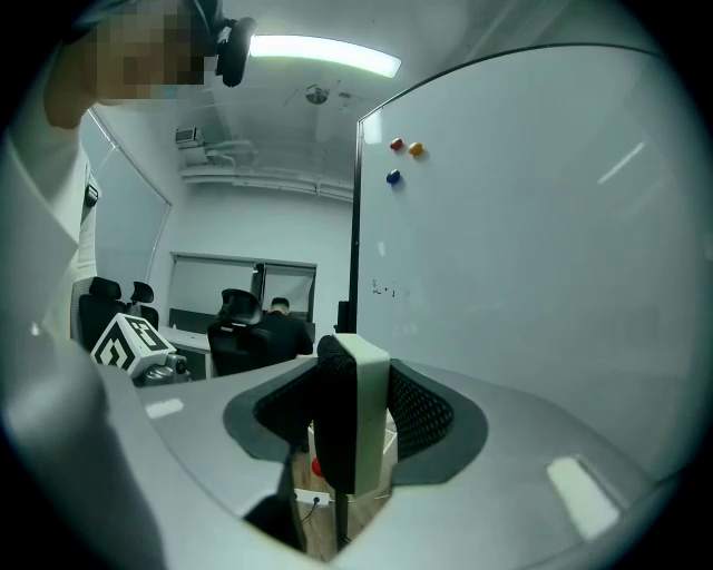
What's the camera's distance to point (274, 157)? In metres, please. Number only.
2.00
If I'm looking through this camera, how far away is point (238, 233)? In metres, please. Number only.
2.04
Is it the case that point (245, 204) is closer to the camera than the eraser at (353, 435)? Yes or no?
no
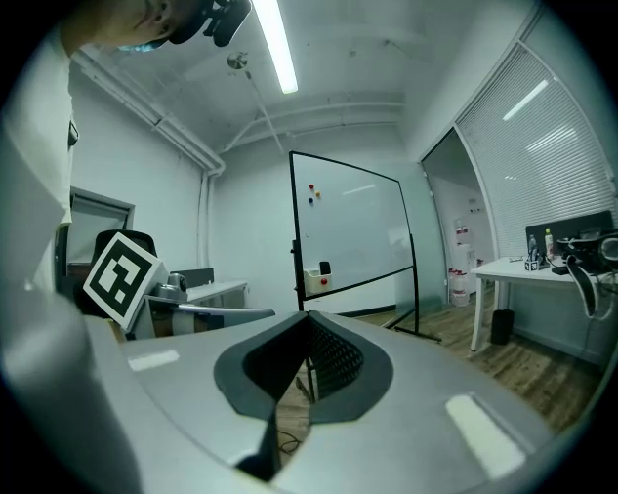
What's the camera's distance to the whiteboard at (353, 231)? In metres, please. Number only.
0.99
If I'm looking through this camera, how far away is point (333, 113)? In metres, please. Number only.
2.10
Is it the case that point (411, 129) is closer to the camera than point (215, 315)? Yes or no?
no
